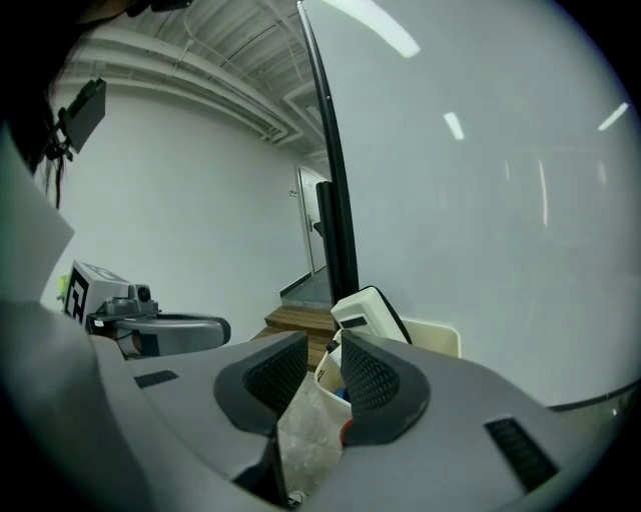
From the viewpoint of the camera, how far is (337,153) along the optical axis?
164 millimetres

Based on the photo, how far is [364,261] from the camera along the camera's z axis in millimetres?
173

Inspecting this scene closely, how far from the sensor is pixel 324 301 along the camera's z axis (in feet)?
5.779

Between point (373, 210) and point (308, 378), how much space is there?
136.6 centimetres

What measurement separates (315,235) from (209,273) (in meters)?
2.145

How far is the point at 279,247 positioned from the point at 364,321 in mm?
2042

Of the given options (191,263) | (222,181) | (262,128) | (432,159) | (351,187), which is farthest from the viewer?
(262,128)

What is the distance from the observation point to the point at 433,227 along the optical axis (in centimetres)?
11.9

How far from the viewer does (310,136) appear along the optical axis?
221.1cm

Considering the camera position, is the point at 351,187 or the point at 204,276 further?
the point at 204,276

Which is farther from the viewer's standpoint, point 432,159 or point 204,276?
point 204,276

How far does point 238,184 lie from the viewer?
4.849ft

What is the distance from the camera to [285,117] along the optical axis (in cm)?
146.6

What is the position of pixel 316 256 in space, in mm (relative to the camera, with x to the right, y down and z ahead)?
(-94, 18, 3004)

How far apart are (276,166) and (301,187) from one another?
67.6 centimetres

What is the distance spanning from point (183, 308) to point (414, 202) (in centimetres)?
149.4

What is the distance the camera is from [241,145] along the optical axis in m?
1.469

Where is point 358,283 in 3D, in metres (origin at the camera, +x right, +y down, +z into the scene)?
(0.046, 0.035, 0.188)

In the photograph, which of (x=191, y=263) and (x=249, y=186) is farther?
(x=249, y=186)

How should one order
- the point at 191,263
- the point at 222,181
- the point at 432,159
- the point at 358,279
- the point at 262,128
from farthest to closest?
the point at 262,128 > the point at 222,181 > the point at 191,263 > the point at 358,279 > the point at 432,159

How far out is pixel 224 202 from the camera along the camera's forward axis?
4.352 ft

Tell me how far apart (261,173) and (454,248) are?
7.200 feet

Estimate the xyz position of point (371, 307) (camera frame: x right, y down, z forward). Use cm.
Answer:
(4.6, 4.9, 13.4)
